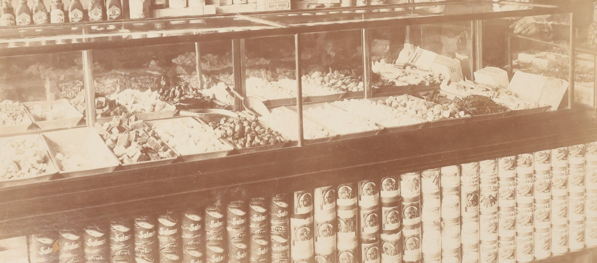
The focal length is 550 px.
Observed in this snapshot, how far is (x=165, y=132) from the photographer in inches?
83.1

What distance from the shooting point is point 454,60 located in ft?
9.98

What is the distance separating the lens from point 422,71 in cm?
307

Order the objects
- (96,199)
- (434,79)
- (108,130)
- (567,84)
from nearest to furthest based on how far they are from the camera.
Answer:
1. (96,199)
2. (108,130)
3. (567,84)
4. (434,79)

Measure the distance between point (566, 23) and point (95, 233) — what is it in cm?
214

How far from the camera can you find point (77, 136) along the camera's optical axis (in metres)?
2.07

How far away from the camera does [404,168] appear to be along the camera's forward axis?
84.0 inches

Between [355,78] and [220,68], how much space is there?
722mm

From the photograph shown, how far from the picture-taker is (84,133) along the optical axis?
2096 mm

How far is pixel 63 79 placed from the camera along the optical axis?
2674mm

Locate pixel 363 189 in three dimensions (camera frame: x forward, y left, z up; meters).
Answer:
(2.09, -0.25, -0.22)

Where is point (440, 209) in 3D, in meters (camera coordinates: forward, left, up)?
(2.26, -0.59, -0.32)

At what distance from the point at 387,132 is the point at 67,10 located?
7.32 feet

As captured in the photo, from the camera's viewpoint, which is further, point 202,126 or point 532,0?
point 532,0

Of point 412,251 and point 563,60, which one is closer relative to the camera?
point 412,251

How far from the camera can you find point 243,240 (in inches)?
76.4

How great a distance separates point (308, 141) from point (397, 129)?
400 mm

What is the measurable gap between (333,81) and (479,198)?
0.96 meters

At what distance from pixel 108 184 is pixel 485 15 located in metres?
1.55

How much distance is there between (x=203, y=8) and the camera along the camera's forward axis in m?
3.27

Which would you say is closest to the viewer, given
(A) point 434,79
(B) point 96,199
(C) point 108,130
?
(B) point 96,199

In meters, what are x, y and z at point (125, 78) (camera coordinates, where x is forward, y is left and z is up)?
(2.73, 0.87, 0.27)
